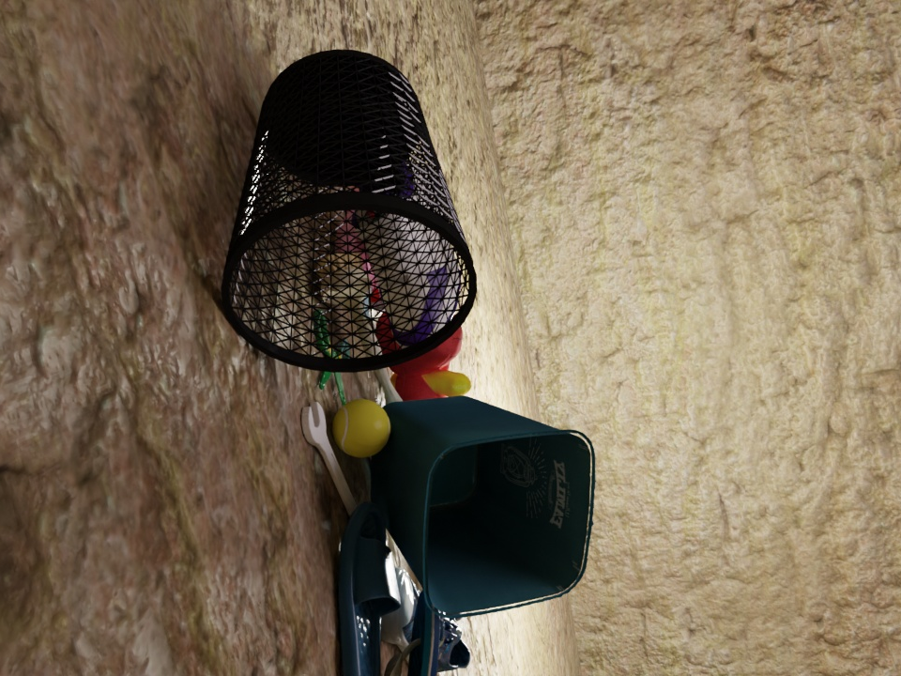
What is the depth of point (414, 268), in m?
0.937
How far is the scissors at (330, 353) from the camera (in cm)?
98.8
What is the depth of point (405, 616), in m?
1.037
